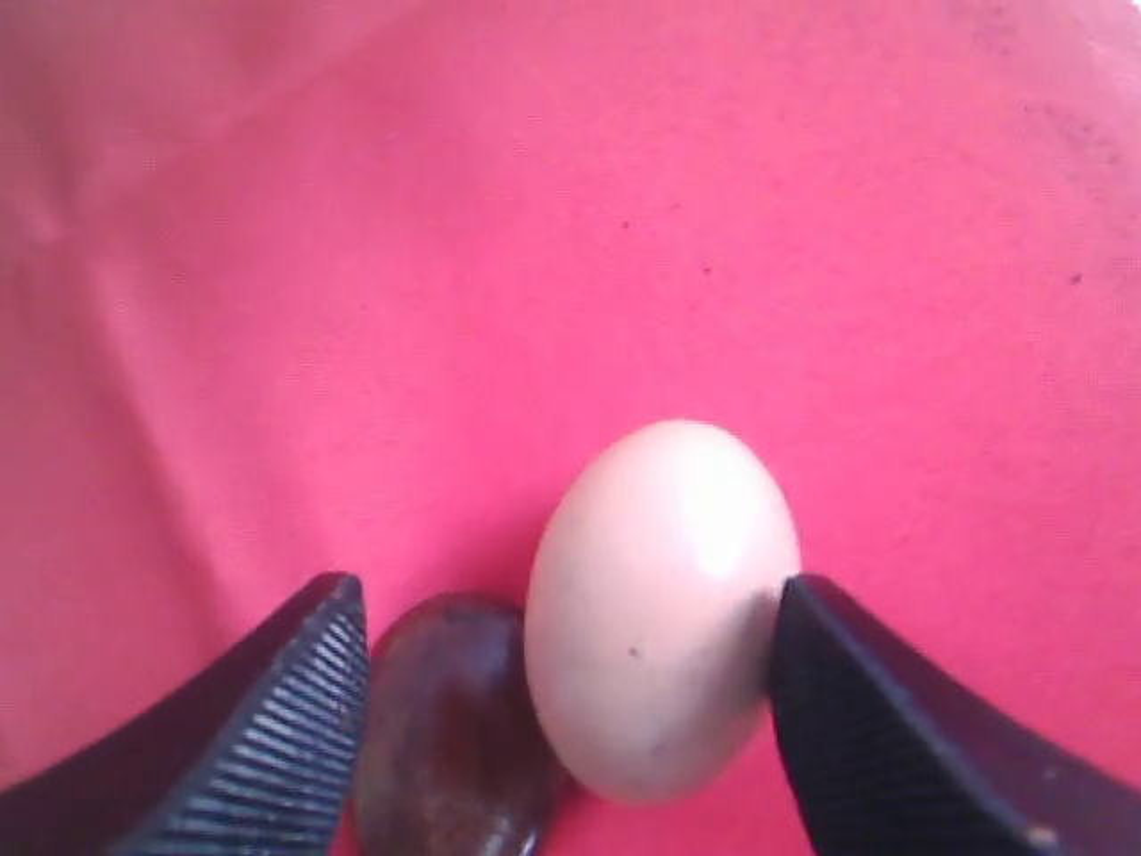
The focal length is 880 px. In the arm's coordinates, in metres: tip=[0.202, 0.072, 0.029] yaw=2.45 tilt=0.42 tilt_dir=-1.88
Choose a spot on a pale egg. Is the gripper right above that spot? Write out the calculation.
Pale egg: pixel (667, 553)
Going straight down, the gripper lands at: (578, 639)
Gap right in the image ≈ 0.012 m
Gap up in the image ≈ 0.012 m
Image right, in the arm's axes = (cos(yaw), sin(yaw)) = (cos(2.45), sin(2.45)) = (-0.770, 0.638)
Image up, in the arm's axes = (-sin(yaw), cos(yaw)) = (-0.638, -0.770)
Move = gap right * image right + gap up * image up = 0.012 * (-0.770, 0.638) + 0.012 * (-0.638, -0.770) = (-0.017, -0.002) m
New position = tip + move = (0.202, 0.072) + (-0.017, -0.002) = (0.185, 0.070) m
Length of the move = sqrt((-0.017)^2 + (-0.002)^2) = 0.017 m
Lined up (within 0.02 m)? 0.017 < 0.02, so yes
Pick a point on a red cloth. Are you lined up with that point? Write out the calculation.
Red cloth: pixel (353, 263)
Going straight down, the gripper lands at: (578, 639)
Gap right in the image ≈ -0.052 m
Gap up in the image ≈ 0.060 m
Image right, in the arm's axes = (cos(yaw), sin(yaw)) = (cos(2.45), sin(2.45)) = (-0.770, 0.638)
Image up, in the arm's axes = (-sin(yaw), cos(yaw)) = (-0.638, -0.770)
Move = gap right * image right + gap up * image up = -0.052 * (-0.770, 0.638) + 0.060 * (-0.638, -0.770) = (0.002, -0.079) m
New position = tip + move = (0.202, 0.072) + (0.002, -0.079) = (0.204, -0.007) m
Length of the move = sqrt(0.002^2 + (-0.079)^2) = 0.079 m
Lined up (within 0.02 m)? 0.079 >= 0.02, so no
